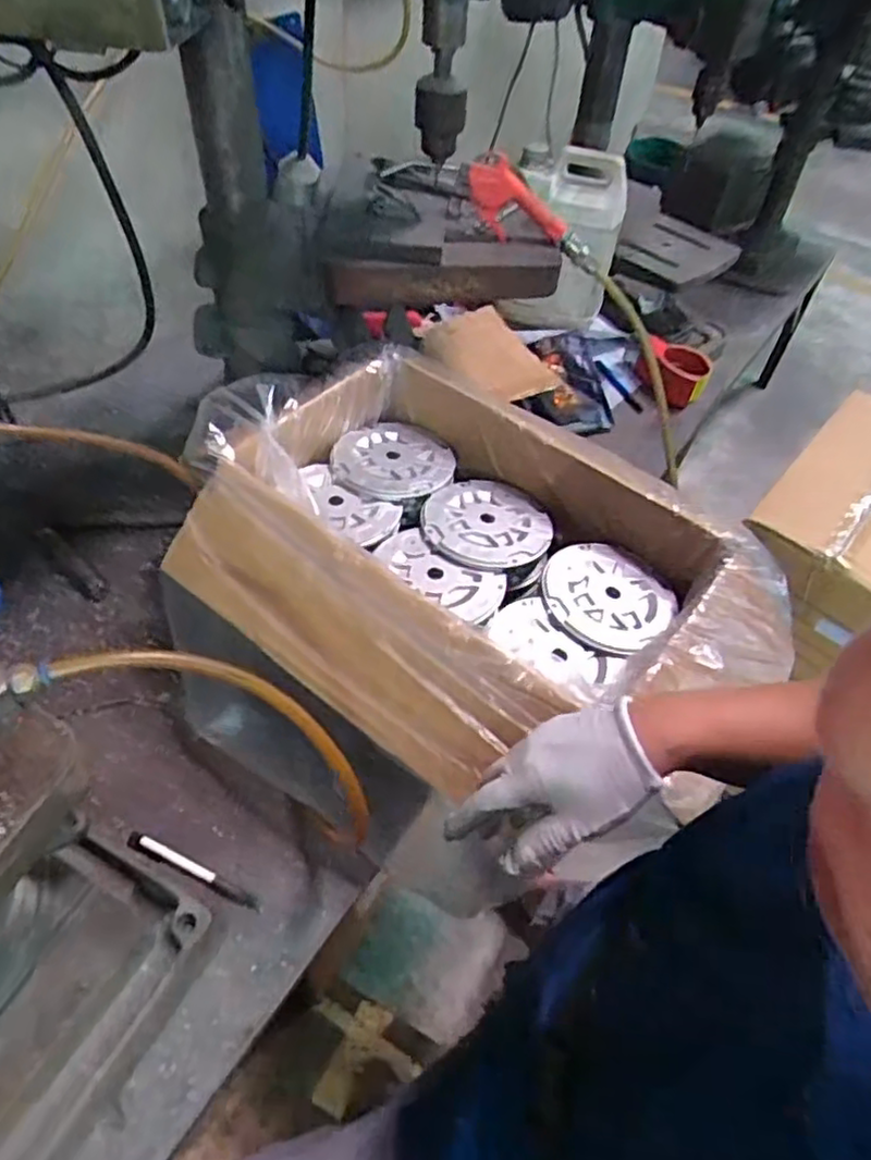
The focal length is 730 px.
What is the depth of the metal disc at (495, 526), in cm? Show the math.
Endpoints: (421, 509), (551, 543)
Physical size ≈ 14.4 cm
Apparent size = √((551 − 421)² + (543 − 509)²) = 134 px
Depth = focal length × physical size / apparent size = 730 × 14.4 / 134 = 78.4 cm
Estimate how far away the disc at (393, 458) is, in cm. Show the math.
Endpoints: (329, 462), (456, 462)
Physical size ≈ 14.4 cm
Apparent size = 456 − 329 = 127 px
Depth = focal length × physical size / apparent size = 730 × 14.4 / 127 = 82.8 cm
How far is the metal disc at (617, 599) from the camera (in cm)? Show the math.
Endpoints: (551, 556), (657, 638)
Physical size ≈ 13.2 cm
Apparent size = √((657 − 551)² + (638 − 556)²) = 134 px
Depth = focal length × physical size / apparent size = 730 × 13.2 / 134 = 71.9 cm
